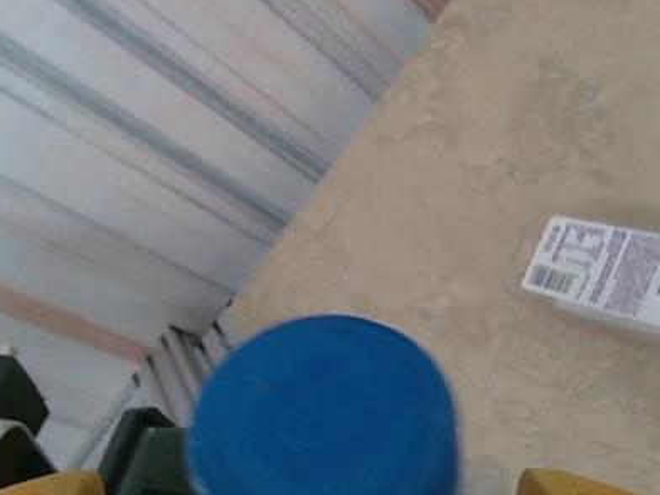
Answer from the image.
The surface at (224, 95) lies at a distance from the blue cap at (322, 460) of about sixty-three centimetres.
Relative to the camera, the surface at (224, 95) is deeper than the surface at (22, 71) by ten centimetres.
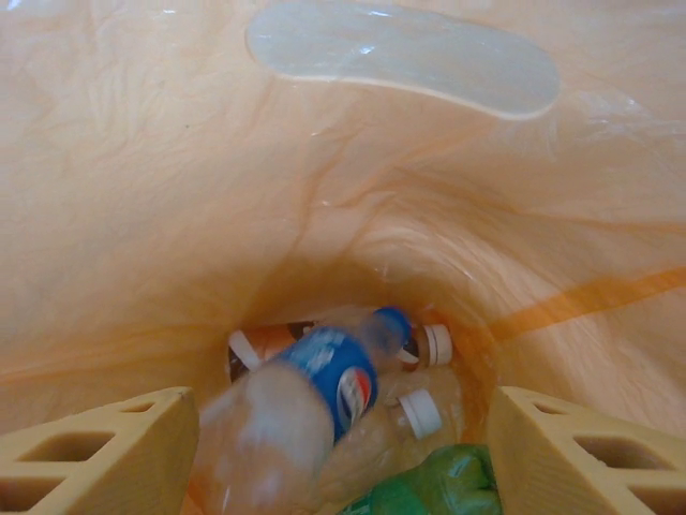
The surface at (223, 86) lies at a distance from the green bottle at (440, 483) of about twenty-three centimetres.
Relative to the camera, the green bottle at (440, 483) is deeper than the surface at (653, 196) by thirteen centimetres.
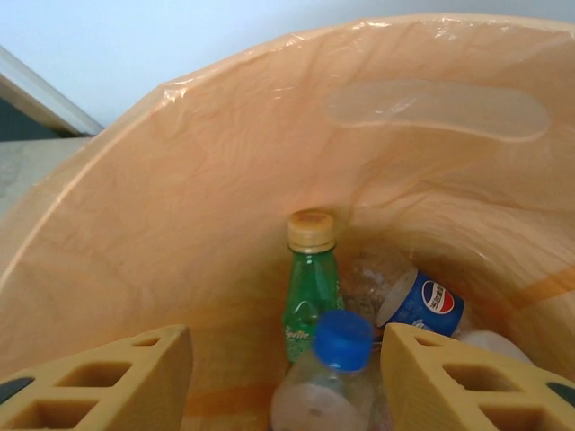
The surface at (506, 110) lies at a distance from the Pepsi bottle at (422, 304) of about seventeen centimetres.
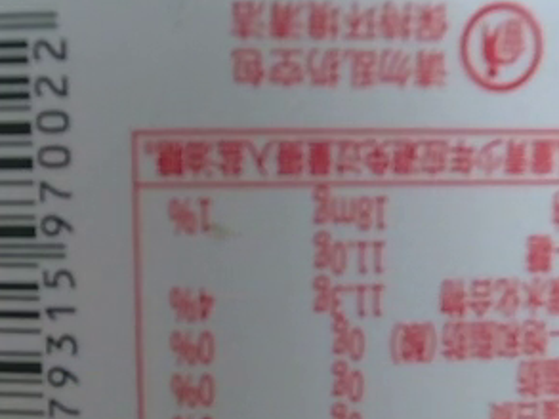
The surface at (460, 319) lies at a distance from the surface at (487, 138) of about one centimetre.
